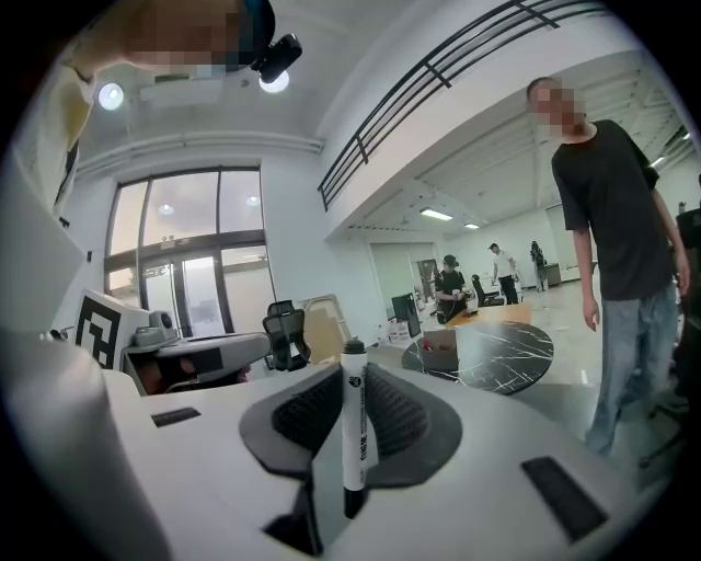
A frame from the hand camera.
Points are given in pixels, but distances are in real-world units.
[INFO] the spot at pixel x=280, y=219–the spot at pixel x=456, y=310 distance: 12.7 ft.
[INFO] depth at the spot at pixel x=415, y=221: 15.3 ft.
[INFO] closest between the spot at pixel x=459, y=377 and the spot at pixel x=421, y=288: The spot at pixel x=459, y=377.
[INFO] camera-to-spot at pixel x=483, y=274 distance: 17.8 ft.
[INFO] depth at the spot at pixel x=280, y=219: 11.0 ft.
[INFO] the spot at pixel x=456, y=310 range from camera: 8.1 ft.
